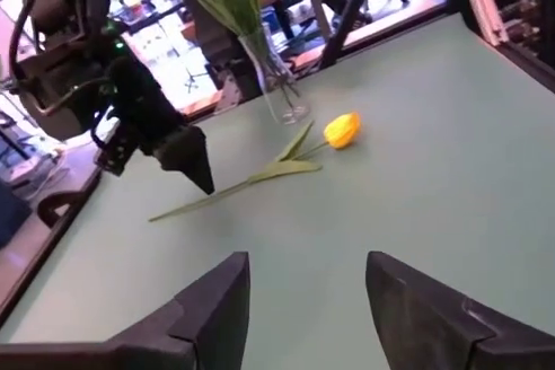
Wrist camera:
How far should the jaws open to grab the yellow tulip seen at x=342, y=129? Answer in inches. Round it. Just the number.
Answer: 2
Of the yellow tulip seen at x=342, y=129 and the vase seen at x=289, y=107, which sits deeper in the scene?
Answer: vase
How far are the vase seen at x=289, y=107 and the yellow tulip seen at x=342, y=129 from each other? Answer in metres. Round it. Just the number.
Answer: 0.16
